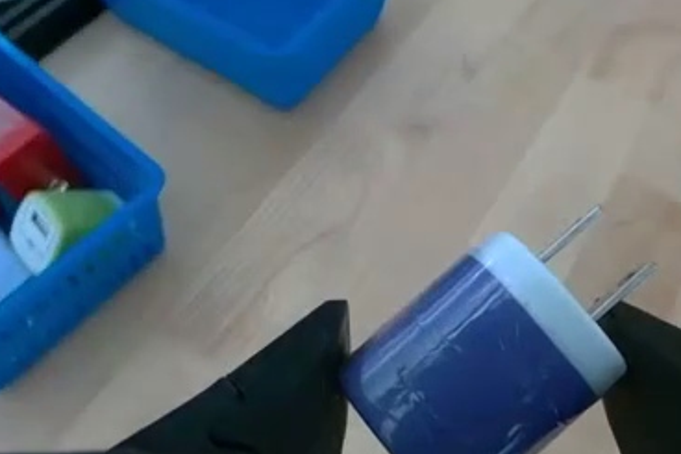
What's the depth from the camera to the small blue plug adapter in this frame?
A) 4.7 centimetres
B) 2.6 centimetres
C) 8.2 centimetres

C) 8.2 centimetres

